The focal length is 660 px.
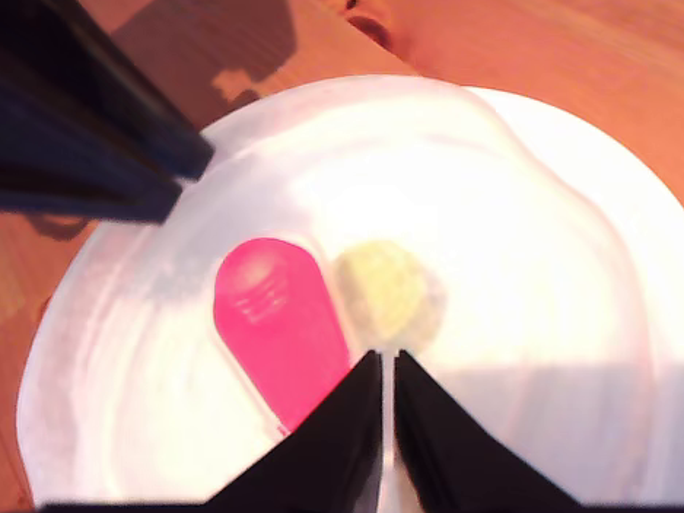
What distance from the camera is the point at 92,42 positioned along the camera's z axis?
6.49 inches

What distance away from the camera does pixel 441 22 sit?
27.0 centimetres

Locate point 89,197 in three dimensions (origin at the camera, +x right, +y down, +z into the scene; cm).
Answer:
(-5.3, -1.2, 14.2)

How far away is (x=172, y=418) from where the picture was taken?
0.680 feet

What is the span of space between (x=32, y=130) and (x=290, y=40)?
0.190m

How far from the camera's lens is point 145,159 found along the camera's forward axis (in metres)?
0.143

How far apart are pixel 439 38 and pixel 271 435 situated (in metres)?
0.168

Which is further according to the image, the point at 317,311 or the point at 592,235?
the point at 592,235

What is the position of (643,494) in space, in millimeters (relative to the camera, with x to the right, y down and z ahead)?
(72, 57, 158)

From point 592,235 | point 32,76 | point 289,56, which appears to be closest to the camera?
point 32,76

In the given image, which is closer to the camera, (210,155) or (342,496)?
(342,496)

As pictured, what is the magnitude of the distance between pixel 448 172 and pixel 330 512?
0.502 ft

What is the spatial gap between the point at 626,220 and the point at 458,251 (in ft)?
0.163

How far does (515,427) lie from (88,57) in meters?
0.145

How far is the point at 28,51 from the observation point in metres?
0.167

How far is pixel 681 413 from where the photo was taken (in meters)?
0.159

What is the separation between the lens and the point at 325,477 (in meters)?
0.085

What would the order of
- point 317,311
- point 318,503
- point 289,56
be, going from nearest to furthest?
point 318,503 < point 317,311 < point 289,56

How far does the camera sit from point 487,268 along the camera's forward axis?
198 millimetres

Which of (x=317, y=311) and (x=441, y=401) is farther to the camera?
(x=317, y=311)

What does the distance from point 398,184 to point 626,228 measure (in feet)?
0.246

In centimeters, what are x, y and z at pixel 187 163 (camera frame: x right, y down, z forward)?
(-4.0, -2.4, 17.2)

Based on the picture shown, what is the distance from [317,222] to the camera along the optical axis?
22.9 centimetres
